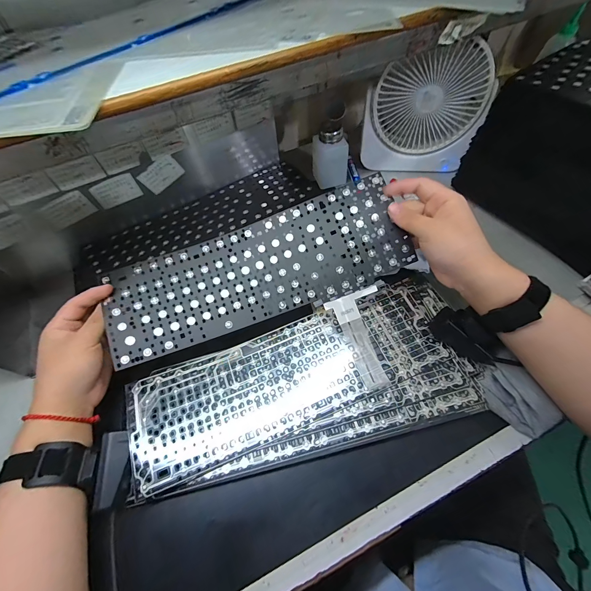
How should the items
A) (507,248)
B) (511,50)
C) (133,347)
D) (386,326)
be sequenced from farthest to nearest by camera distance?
(511,50), (507,248), (386,326), (133,347)

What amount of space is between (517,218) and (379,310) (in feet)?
0.915

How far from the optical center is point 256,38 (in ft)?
0.897

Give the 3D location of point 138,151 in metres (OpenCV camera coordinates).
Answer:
(-0.220, -0.201, 0.394)

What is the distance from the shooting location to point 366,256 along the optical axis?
33.4 cm

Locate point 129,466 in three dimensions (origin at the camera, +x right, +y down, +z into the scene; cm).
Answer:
(-16.9, 17.4, 28.7)

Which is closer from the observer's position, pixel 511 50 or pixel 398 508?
pixel 398 508

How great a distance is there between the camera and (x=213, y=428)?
30.8 cm

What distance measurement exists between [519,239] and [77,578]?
667 mm

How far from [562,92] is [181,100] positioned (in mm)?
435

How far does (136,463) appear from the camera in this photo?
28.7 centimetres

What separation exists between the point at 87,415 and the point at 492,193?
2.061 ft

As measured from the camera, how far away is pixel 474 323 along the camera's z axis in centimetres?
30.0

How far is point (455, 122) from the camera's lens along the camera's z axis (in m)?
0.463

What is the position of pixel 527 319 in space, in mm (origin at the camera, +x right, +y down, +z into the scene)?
(223, 23, 271)

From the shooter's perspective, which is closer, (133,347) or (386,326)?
(133,347)

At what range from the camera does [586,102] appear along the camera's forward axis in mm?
321

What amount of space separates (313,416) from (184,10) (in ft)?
1.602

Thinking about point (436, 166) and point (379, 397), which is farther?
point (436, 166)

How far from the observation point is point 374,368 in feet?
1.081

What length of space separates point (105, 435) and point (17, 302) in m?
0.285

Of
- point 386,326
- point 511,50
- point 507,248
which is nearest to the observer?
point 386,326

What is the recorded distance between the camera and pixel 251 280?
0.350 m
